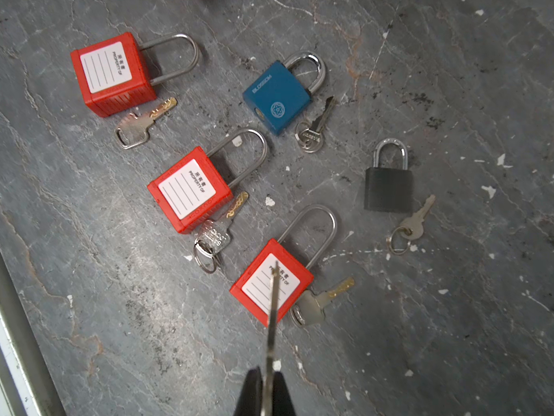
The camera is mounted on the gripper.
Q: For a person standing opposite the camera and facing it, which side of the red padlock at pixel (x=116, y=85) is the blue padlock at pixel (x=277, y=95) on from their point of view, right or left?
A: left
Q: Tap the black padlock at pixel (x=387, y=182) on its left side, camera view. Does the black padlock at pixel (x=387, y=182) end up closer or farther, relative to the red padlock at pixel (x=116, y=85)?
A: farther
Q: To crop the red padlock at pixel (x=116, y=85) out of the photo while keeping the black padlock at pixel (x=387, y=182), which edge should you trim from: bottom or top?
A: top
Q: Hit the black padlock at pixel (x=387, y=182) from its left side, as seen in the image: would it move toward the picture's middle?
A: no
Q: Trimming the image upward from its lower edge, which of the black padlock at pixel (x=387, y=182) or the blue padlock at pixel (x=277, y=95) is the first to be trimmed off?
A: the black padlock
